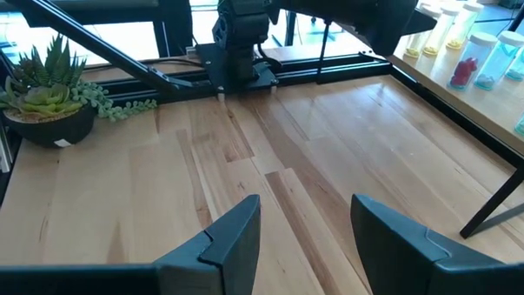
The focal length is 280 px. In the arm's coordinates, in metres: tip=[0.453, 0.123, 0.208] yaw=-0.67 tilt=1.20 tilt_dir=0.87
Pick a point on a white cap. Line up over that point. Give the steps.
White cap: at (508, 37)
Going straight down, the gripper lands: below the image
Error right in the image ≈ 0.240 m
Error up in the image ≈ 0.248 m
Image right, in the arm's axes = (cos(yaw), sin(yaw)) = (cos(-0.67), sin(-0.67)) = (0.784, -0.621)
Image up, in the arm's axes = (-sin(yaw), cos(yaw)) = (0.621, 0.784)
Move = error right × image right + error up × image up = 0.240 × (0.784, -0.621) + 0.248 × (0.621, 0.784) = (0.342, 0.045) m
Goal = tip + move = (0.453, 0.123) + (0.342, 0.045) = (0.795, 0.168) m
Length of the move = √(0.342² + 0.045²) = 0.345 m
Already lined up (within 0.02 m)? 0.345 ≥ 0.02, so no
